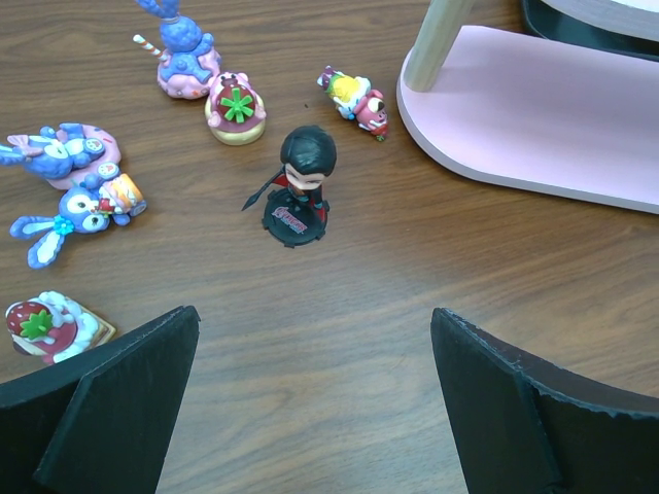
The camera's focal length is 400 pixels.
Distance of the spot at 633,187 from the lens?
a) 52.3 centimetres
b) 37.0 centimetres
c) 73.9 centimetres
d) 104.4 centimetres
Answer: b
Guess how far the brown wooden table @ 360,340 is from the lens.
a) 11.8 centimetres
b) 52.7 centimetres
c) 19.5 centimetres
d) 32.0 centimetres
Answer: d
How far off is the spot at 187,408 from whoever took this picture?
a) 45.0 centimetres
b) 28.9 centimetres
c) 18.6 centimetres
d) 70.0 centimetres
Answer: b
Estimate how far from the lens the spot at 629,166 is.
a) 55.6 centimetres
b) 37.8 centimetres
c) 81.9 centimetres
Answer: b
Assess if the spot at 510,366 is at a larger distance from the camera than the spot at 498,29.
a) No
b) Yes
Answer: a
